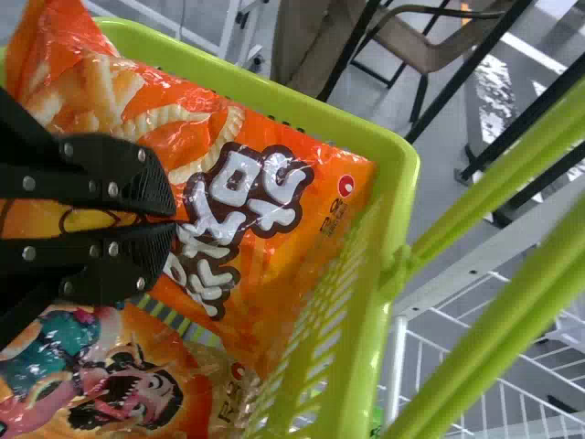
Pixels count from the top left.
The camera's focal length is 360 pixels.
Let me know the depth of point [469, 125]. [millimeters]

2375 millimeters

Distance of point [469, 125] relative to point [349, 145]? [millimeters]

2416 millimeters

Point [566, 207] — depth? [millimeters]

230 millimeters

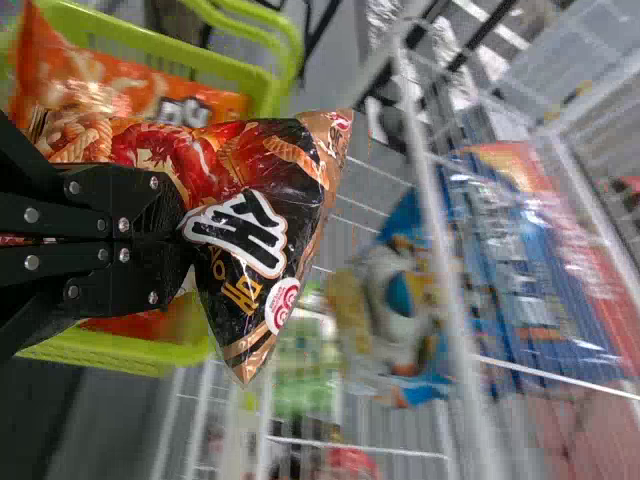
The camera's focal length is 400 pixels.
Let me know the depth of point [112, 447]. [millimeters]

864 millimeters

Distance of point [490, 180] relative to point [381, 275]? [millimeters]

159 millimeters

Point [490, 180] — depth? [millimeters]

423 millimeters

